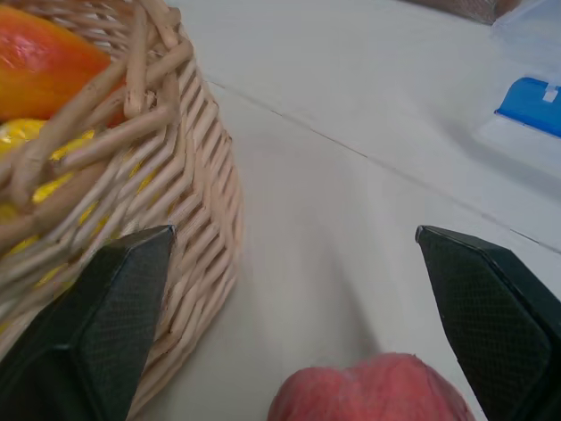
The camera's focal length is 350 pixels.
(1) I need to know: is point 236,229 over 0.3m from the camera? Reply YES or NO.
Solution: NO
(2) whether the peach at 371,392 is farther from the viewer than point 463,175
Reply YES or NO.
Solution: NO
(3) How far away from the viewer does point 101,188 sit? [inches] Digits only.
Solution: 3.3
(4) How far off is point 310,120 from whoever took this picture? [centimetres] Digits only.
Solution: 24.7
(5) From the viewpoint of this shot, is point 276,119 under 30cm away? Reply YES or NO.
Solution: YES
